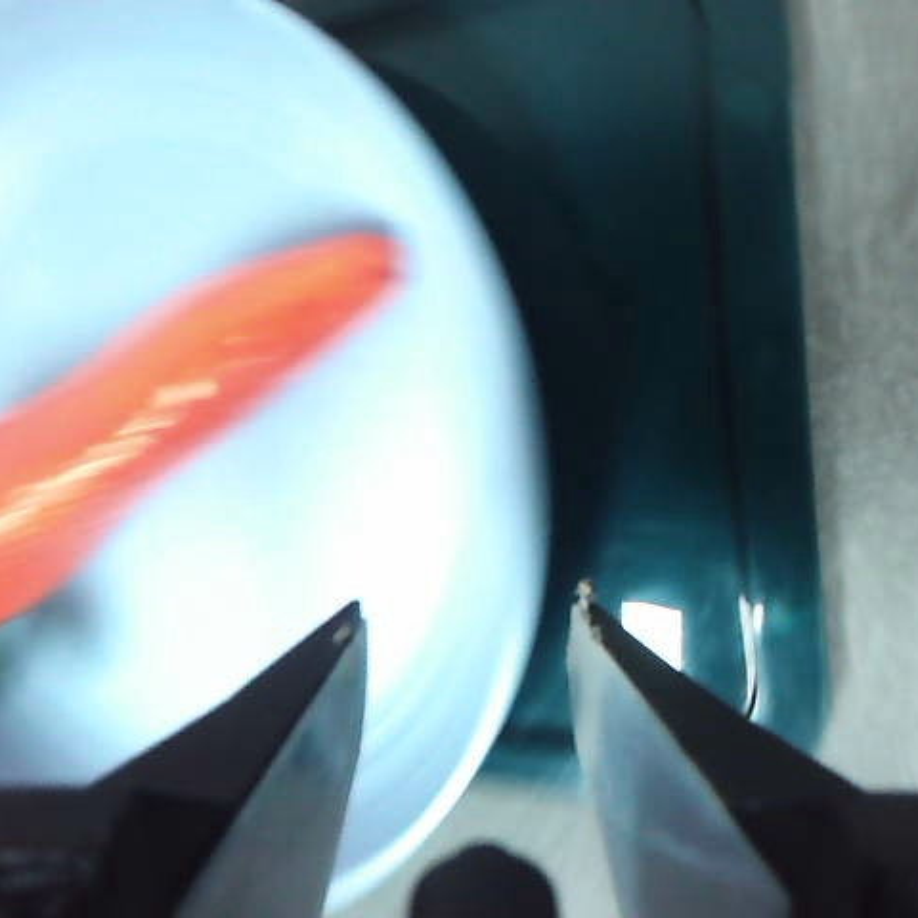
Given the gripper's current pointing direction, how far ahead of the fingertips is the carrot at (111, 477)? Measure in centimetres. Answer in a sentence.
The fingertips would draw level with the carrot at (111, 477) after a forward move of 6.5 cm.
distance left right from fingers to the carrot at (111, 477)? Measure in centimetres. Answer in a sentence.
The arm's lateral step to align the jaws with the carrot at (111, 477) is 7.7 cm to the left.
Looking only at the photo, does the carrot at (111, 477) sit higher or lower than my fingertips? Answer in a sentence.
The carrot at (111, 477) is higher in the photo.
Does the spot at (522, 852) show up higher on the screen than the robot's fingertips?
No.
